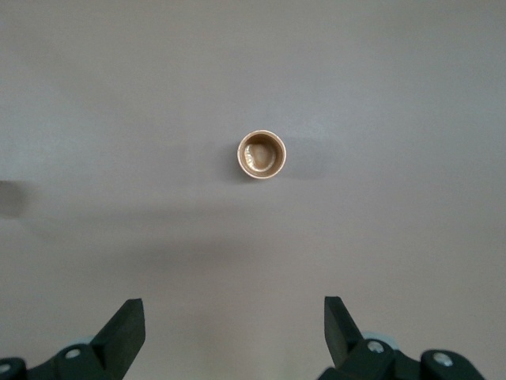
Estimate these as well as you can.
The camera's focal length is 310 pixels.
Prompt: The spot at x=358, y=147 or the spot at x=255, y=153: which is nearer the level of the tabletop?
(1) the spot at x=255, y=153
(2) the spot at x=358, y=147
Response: 2

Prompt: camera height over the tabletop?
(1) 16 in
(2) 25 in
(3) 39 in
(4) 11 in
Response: 2

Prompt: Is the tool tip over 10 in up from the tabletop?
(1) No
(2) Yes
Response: 2

